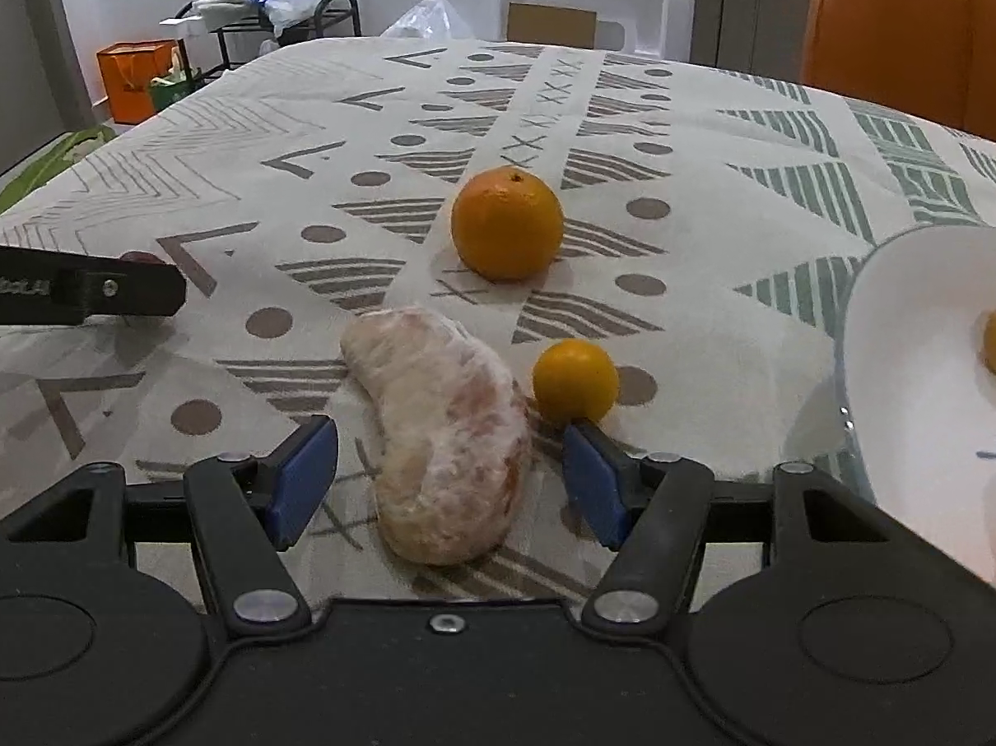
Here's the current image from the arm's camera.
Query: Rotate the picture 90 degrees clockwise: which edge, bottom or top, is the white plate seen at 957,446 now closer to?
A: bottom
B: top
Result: A
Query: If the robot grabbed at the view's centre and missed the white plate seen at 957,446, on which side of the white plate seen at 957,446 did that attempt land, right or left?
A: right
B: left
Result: B
